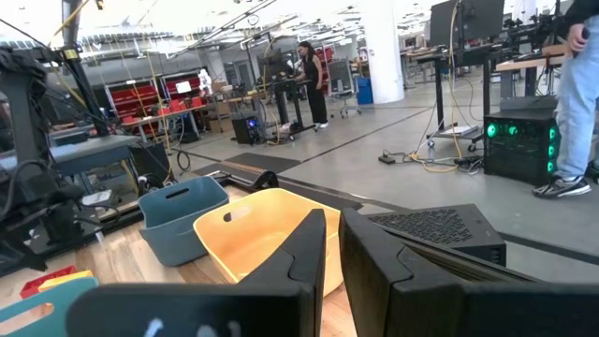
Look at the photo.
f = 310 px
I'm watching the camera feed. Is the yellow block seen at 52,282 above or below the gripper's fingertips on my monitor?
The yellow block seen at 52,282 appears below the gripper's fingertips in the frame.
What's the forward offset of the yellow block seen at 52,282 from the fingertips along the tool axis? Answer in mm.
The yellow block seen at 52,282 is 186 mm ahead.
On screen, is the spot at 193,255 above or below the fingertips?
In the 2D image, the spot at 193,255 is below the fingertips.
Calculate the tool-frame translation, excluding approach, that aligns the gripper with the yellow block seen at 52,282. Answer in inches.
It's 11.9 in left and 7.5 in down.
